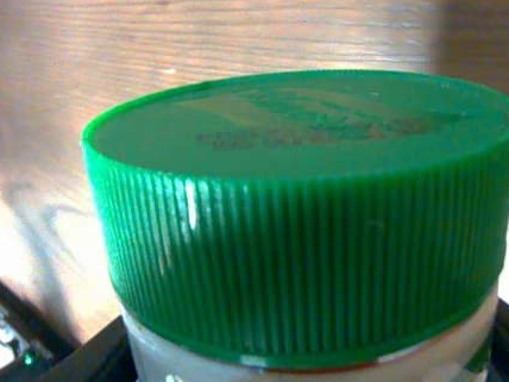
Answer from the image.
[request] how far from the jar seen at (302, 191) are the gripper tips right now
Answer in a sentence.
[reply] The distance from the fingertips to the jar seen at (302, 191) is 5.5 centimetres.
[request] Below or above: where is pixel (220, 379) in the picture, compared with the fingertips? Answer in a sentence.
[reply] Pixel (220, 379) appears below the fingertips in the picture.
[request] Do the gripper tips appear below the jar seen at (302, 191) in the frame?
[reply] Yes.
